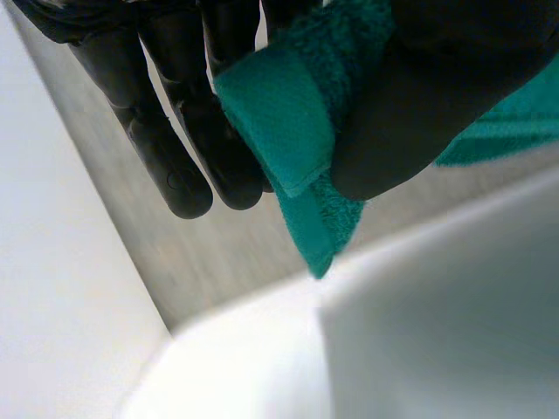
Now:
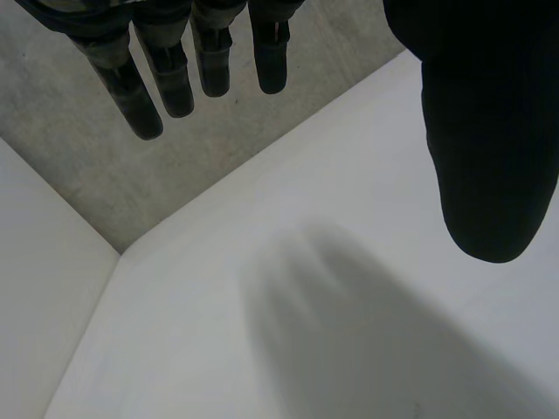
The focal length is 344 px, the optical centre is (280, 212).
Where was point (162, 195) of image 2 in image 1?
[227, 280]
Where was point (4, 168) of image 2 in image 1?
[91, 226]
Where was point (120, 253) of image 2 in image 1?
[168, 331]
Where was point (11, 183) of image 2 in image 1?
[91, 242]
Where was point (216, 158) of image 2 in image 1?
[292, 255]
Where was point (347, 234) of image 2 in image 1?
out of view
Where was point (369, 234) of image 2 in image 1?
out of view
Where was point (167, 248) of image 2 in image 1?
[221, 350]
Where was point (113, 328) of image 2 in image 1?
out of view
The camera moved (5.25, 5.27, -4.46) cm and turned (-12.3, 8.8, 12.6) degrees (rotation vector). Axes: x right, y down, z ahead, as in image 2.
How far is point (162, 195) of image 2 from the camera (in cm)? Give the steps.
Match in image 1: (227, 280)
Lens distortion: small
Without the rotation = (227, 280) rotated by (12.3, -8.8, -12.6) degrees = (182, 223)
Shift in y = 223 - 195 = 28 px
Pixels from centre = 223 - 212 = 11 px
Depth = (focal length × move down - pixels from centre × move ahead) / shift = (344 × 5.27 - 11 × (-4.46)) / 28 = (1812.88 - (-49.06)) / 28 = 1861.94 / 28 = 66.5 cm
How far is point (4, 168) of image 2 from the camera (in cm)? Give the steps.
Match in image 1: (91, 226)
Lens distortion: small
Without the rotation = (91, 226) rotated by (12.3, -8.8, -12.6) degrees = (16, 202)
Shift in y = 202 - 168 = 34 px
Pixels from centre = 202 - 212 = -10 px
Depth = (focal length × move down - pixels from centre × move ahead) / shift = (344 × 5.27 - (-10) × (-4.46)) / 34 = (1812.88 - 44.6) / 34 = 1768.28 / 34 = 52.0 cm
